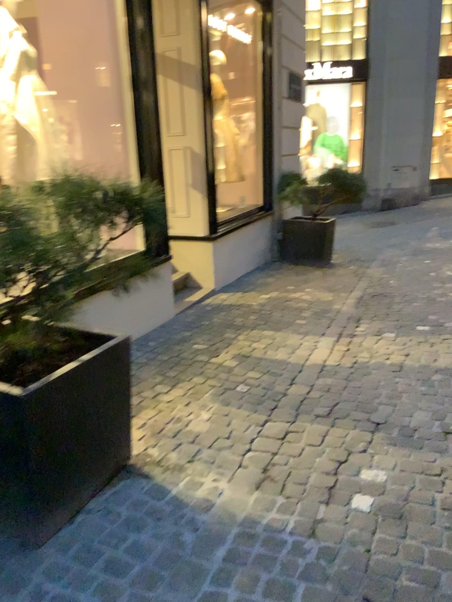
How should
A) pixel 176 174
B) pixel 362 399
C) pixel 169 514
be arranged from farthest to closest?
pixel 176 174, pixel 362 399, pixel 169 514

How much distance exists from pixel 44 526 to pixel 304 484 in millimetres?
1015

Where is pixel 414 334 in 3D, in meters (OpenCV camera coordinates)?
(1.45, 0.30, 3.85)

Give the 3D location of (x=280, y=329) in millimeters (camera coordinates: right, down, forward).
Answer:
(447, 283, 4074)

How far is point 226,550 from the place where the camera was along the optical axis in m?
1.75

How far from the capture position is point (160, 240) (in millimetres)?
2088

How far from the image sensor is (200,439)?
97.6 inches

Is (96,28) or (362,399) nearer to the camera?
(362,399)

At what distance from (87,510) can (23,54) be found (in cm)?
271

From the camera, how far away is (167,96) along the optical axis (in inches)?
188

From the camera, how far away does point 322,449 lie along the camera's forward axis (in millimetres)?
2348

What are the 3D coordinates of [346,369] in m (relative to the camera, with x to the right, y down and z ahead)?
(0.79, 0.49, 3.27)

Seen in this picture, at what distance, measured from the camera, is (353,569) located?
162cm

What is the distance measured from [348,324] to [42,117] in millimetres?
2757

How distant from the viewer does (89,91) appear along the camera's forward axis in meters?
3.87

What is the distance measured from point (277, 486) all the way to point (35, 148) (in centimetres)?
256

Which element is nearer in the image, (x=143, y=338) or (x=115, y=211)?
(x=115, y=211)

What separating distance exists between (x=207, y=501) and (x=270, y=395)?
1.01 m

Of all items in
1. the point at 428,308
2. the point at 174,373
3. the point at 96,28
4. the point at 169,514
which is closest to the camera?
the point at 169,514

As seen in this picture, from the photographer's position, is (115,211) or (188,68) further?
(188,68)

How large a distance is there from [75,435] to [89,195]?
941 mm

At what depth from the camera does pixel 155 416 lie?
2.68 meters

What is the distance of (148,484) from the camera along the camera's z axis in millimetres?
2115
